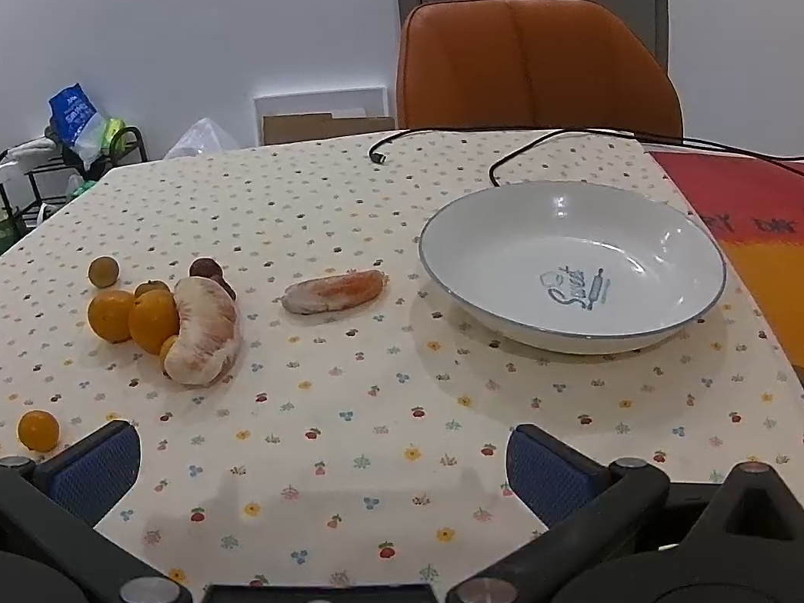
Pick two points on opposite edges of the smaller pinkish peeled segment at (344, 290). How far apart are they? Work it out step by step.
Actual size ≈ 7.1 cm
Endpoints: (281, 301), (385, 284)
Size in the image = √((385 − 281)² + (301 − 284)²) = 105 px
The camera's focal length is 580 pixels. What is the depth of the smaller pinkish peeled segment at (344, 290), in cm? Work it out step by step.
Distance = focal length × actual size / size in the image = 580 × 7.1 / 105 = 39.2 cm
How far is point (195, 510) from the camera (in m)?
0.258
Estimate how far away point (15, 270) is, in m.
0.530
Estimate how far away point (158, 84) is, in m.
1.952
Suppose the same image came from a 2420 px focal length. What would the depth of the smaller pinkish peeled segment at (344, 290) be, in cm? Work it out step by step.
Distance = focal length × actual size / size in the image = 2420 × 7.1 / 105 = 163.6 cm
